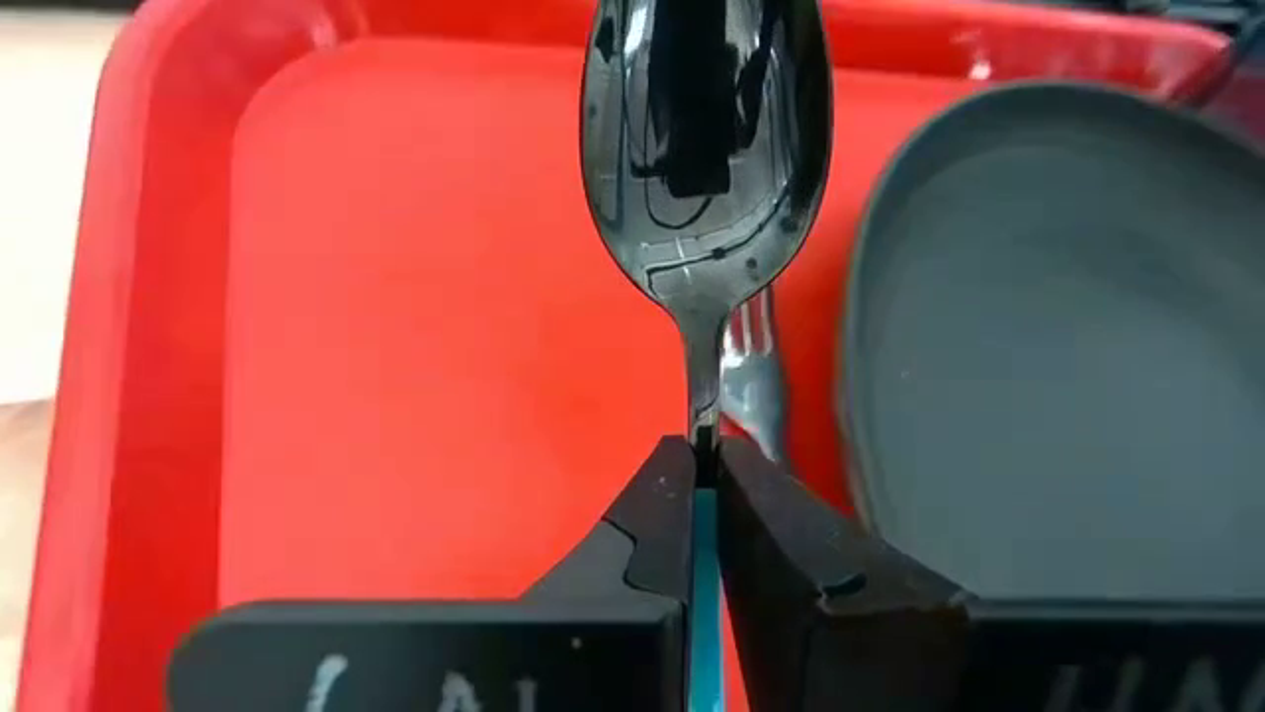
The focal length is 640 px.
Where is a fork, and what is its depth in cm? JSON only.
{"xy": [754, 384], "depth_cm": 16.3}
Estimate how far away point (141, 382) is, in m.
0.125
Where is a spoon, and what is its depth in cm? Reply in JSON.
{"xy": [704, 91], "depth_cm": 10.4}
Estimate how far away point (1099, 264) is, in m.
0.195
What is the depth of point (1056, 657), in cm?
3.5
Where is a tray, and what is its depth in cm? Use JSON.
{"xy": [291, 463], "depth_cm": 13.3}
